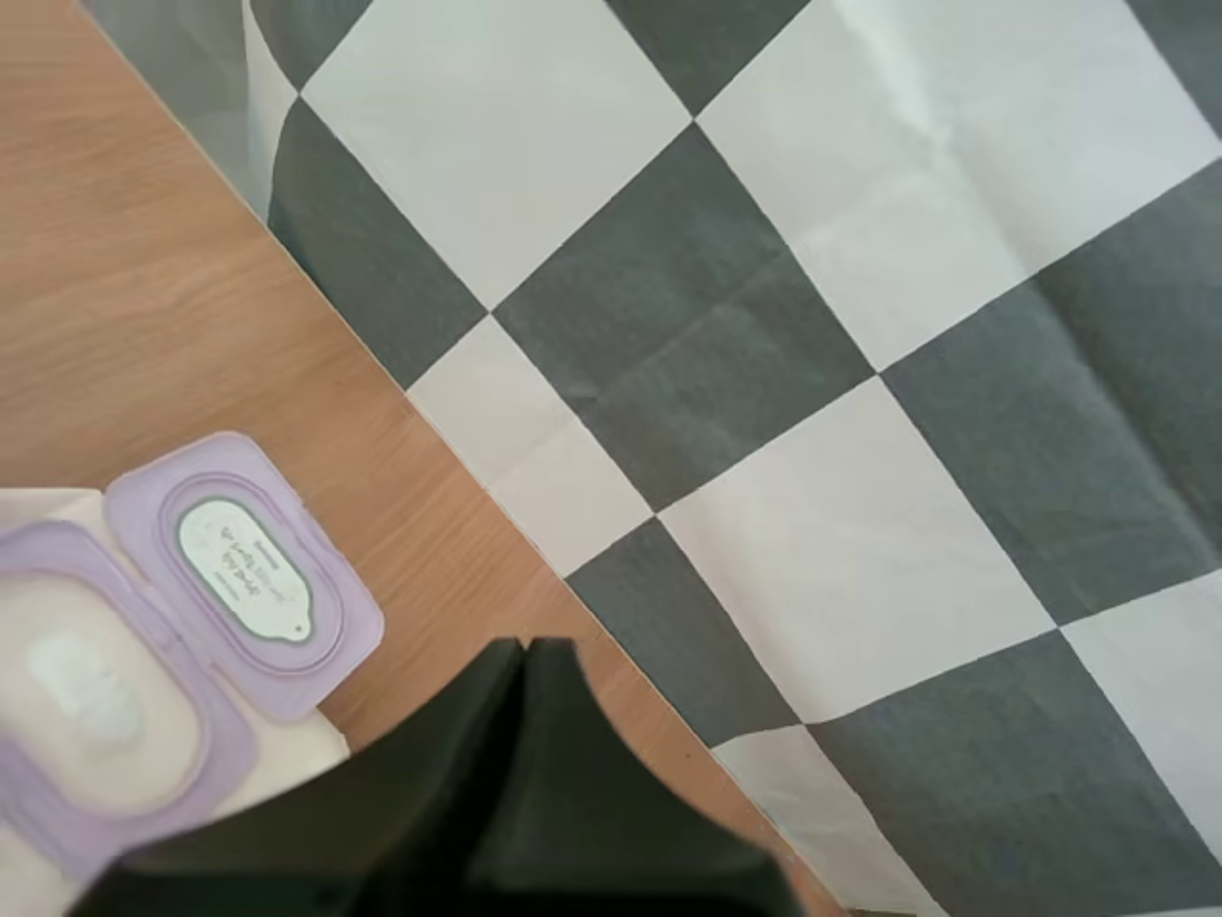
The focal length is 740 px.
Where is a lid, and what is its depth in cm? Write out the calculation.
Pixel: (237, 568)
Endpoints: (162, 459), (333, 684)
Span in pixels = √((333 − 162)² + (684 − 459)²) = 283 px
Real span ≈ 10.9 cm
Distance from the camera = focal length × real span / span in pixels = 740 × 10.9 / 283 = 28.5 cm
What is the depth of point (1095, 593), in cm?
35.1
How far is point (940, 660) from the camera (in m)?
0.39
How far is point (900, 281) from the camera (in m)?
0.35
